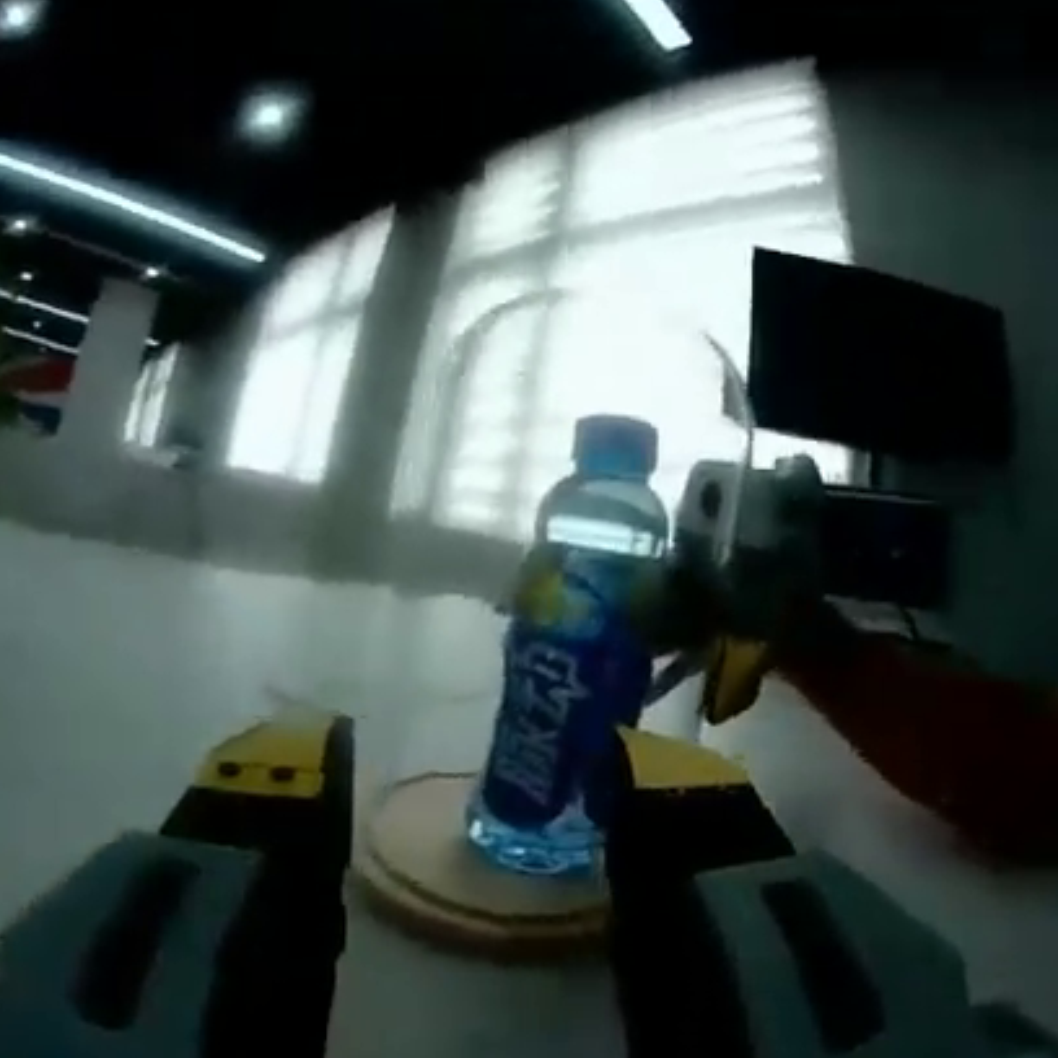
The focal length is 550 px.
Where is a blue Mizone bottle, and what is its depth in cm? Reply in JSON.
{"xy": [574, 654], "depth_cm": 21.1}
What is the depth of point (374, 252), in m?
3.163
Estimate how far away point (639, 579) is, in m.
0.217
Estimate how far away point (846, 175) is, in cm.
128.0
